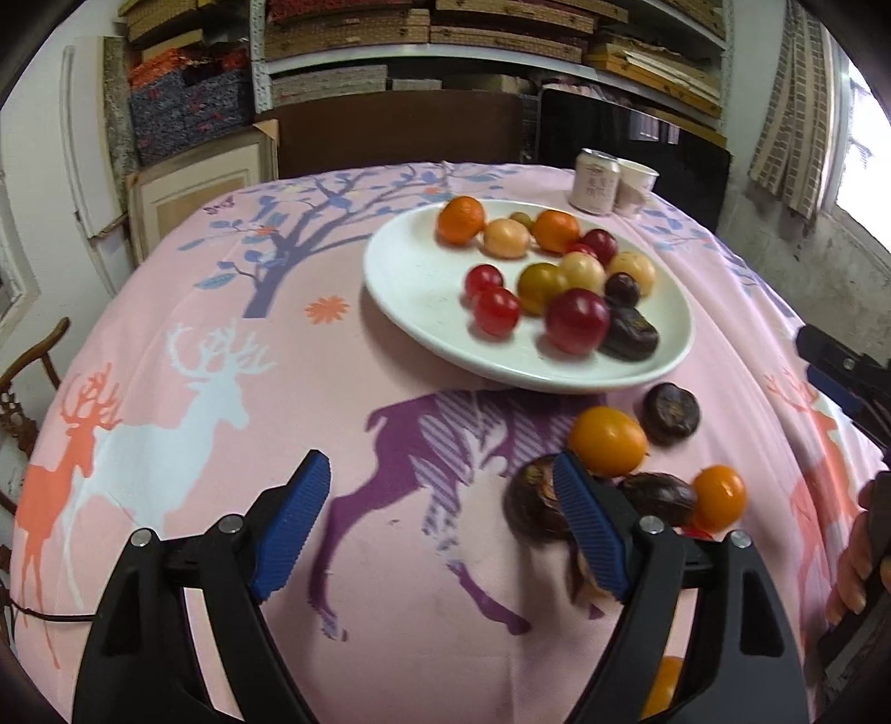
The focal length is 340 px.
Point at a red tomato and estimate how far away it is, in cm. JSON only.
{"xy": [496, 307], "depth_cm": 19.8}
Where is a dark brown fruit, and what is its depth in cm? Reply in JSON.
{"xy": [663, 496], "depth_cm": 11.7}
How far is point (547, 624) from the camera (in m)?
0.110
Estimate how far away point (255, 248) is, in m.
0.321
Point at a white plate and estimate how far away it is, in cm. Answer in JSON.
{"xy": [412, 277], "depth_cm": 25.7}
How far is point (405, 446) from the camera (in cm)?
17.1
